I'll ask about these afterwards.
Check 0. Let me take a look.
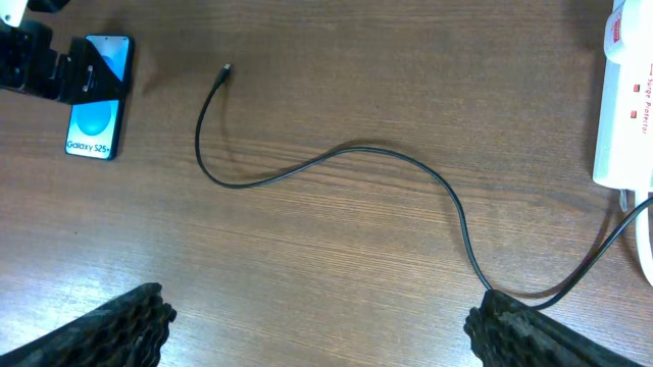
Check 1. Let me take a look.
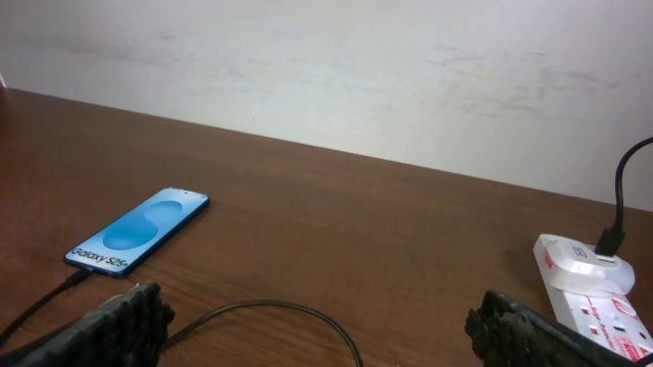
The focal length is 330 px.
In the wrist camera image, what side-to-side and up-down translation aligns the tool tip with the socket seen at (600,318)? You'd go 0.245 meters to the right and 0.160 meters down.
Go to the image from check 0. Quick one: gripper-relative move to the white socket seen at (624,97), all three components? That's 0.253 meters to the right, 0.021 meters up and 0.213 meters forward.
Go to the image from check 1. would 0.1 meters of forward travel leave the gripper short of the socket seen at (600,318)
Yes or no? yes
